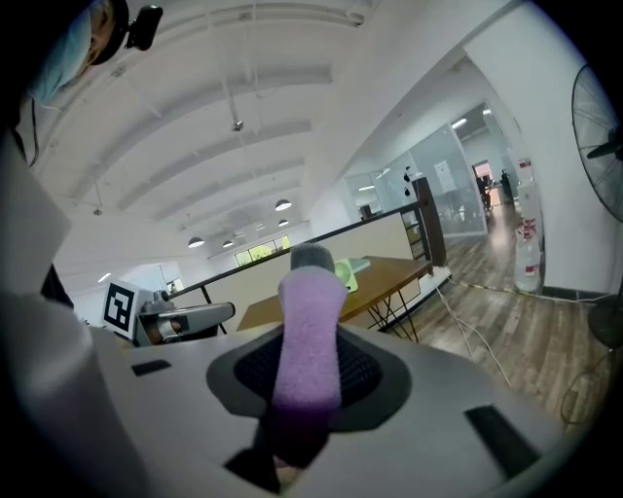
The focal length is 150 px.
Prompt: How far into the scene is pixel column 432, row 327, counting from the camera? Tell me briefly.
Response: The depth is 96.9 cm.

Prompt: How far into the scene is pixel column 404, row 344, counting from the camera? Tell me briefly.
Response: The depth is 6.3 cm.

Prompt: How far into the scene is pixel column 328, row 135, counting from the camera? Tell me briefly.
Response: The depth is 262.6 cm.

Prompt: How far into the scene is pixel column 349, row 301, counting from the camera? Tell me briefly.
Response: The depth is 57.3 cm.

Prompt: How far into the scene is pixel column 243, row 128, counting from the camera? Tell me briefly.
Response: The depth is 238.4 cm.

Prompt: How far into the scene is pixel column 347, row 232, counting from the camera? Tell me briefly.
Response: The depth is 113.6 cm.

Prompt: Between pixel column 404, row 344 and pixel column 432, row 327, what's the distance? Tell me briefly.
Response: The distance is about 146.8 cm.

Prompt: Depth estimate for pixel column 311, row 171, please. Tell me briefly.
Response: Roughly 413.5 cm from the viewpoint.

